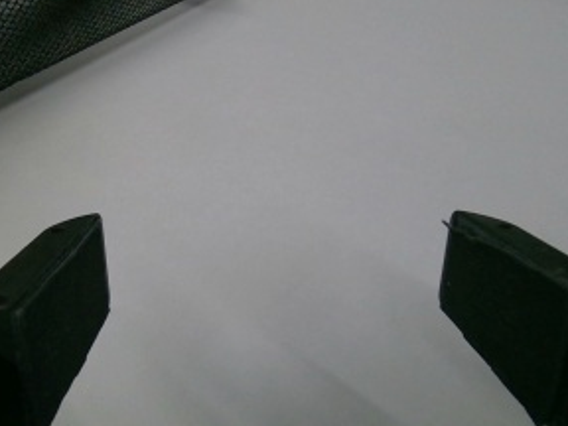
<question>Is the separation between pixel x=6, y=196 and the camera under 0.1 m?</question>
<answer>No.</answer>
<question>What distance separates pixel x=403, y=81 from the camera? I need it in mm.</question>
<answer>254 mm.</answer>
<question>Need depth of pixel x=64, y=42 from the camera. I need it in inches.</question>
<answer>10.2 in.</answer>
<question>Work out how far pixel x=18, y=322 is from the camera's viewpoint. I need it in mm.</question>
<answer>59 mm.</answer>
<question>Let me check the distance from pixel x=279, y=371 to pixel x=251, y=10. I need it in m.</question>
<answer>0.283 m.</answer>
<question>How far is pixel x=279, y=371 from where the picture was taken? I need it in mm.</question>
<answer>139 mm.</answer>
